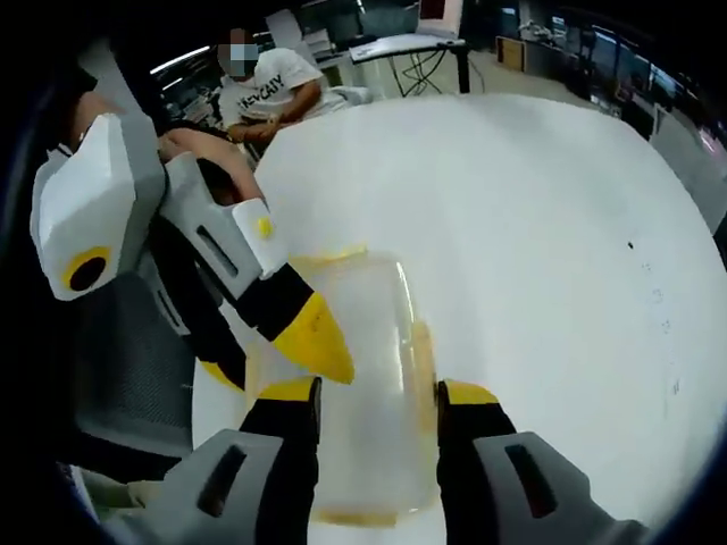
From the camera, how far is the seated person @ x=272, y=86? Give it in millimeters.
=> Approximately 617 millimeters.
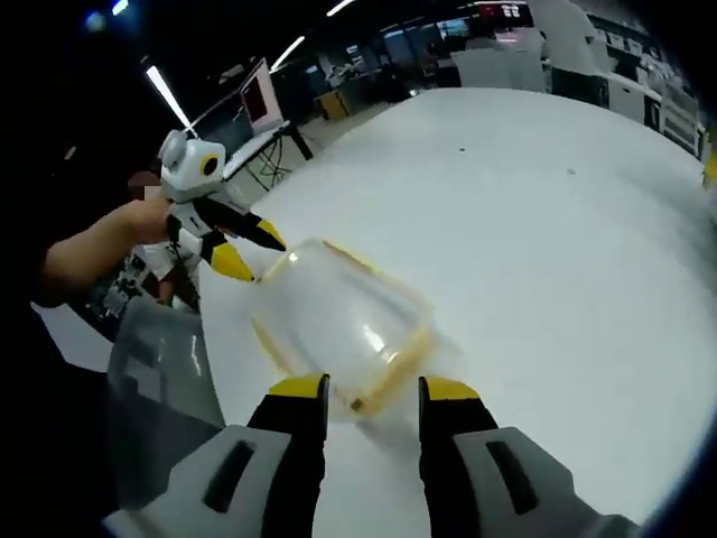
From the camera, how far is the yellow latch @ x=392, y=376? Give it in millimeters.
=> Approximately 199 millimeters.
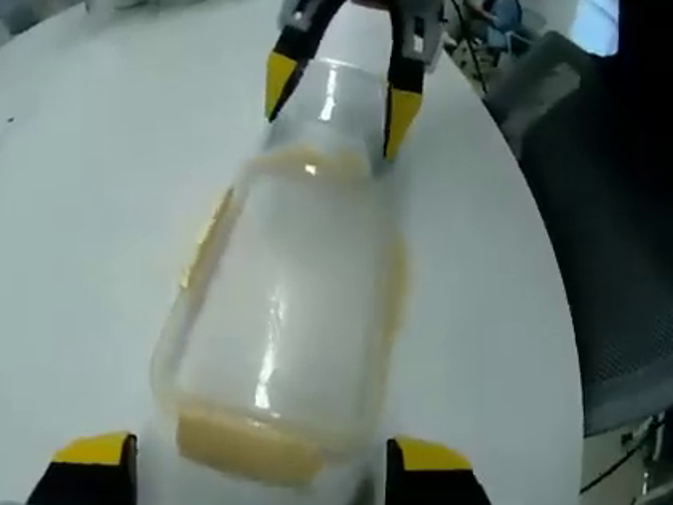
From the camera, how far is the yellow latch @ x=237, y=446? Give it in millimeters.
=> Approximately 125 millimeters.
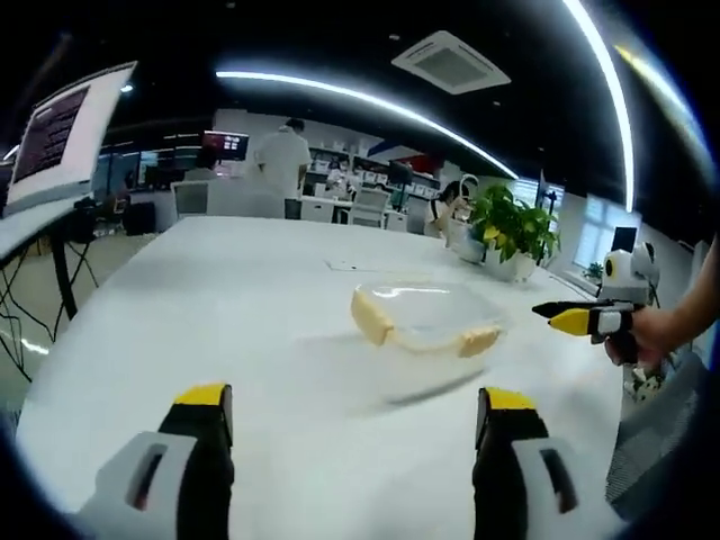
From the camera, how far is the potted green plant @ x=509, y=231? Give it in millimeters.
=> Approximately 645 millimeters.
